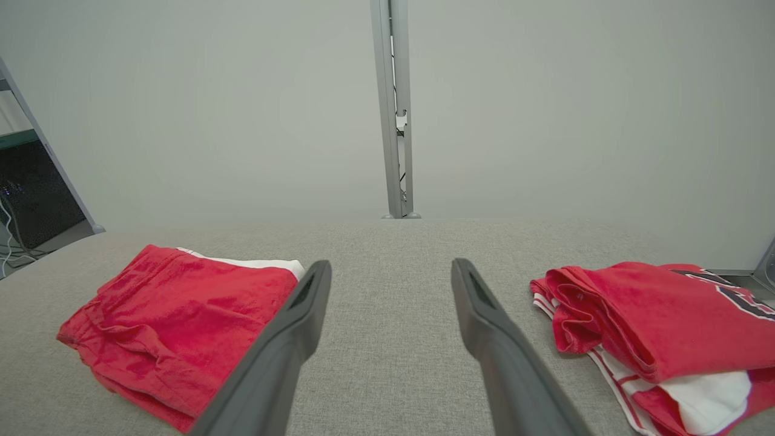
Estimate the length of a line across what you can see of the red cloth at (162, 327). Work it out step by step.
Actual size ≈ 14.0 cm
Edges: (115, 391), (213, 260)
Size in the image = √((213 - 115)² + (391 - 260)²) = 164 px
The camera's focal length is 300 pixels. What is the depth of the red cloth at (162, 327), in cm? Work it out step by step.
Distance = focal length · actual size / size in the image = 300 · 14.0 / 164 = 25.6 cm
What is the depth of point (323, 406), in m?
0.23
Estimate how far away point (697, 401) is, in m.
0.19
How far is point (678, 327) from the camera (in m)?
0.22
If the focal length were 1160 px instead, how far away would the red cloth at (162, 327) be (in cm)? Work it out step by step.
Distance = focal length · actual size / size in the image = 1160 · 14.0 / 164 = 99.0 cm
